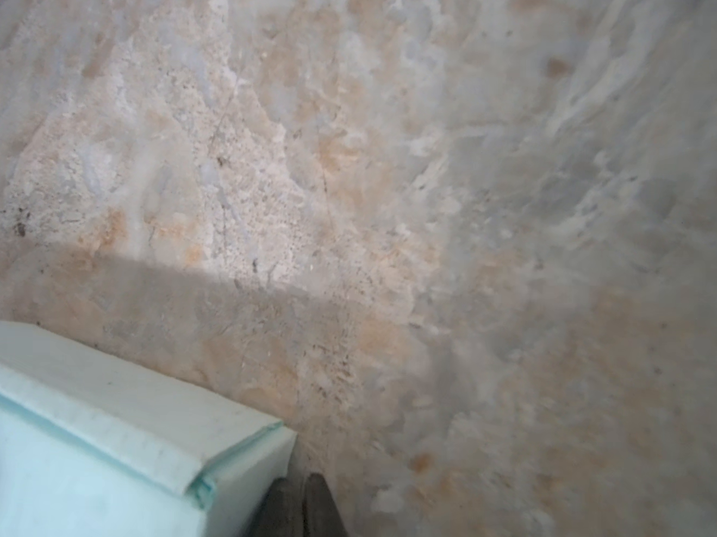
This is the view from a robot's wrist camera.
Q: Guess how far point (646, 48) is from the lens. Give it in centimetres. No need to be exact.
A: Point (646, 48) sits about 10 cm away.
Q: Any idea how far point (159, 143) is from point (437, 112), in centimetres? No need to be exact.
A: That's roughly 9 cm.
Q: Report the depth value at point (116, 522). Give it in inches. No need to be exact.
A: Around 2 in.
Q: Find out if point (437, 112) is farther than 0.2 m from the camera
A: No.
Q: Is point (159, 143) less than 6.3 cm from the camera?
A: No.
